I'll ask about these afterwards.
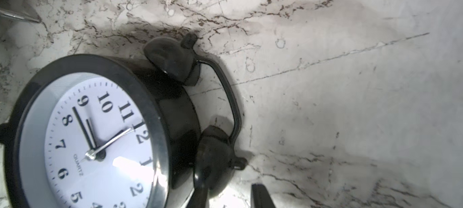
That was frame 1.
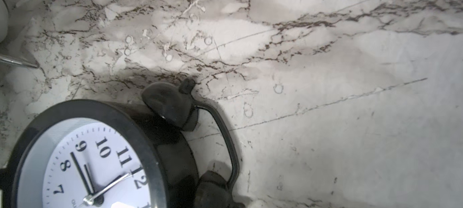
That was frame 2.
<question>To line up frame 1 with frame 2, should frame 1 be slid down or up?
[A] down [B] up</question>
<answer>A</answer>
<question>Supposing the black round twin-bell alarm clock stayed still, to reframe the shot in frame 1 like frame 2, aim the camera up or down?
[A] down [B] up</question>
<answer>B</answer>
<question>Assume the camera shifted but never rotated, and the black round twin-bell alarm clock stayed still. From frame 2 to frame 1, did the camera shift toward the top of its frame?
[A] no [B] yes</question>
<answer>A</answer>
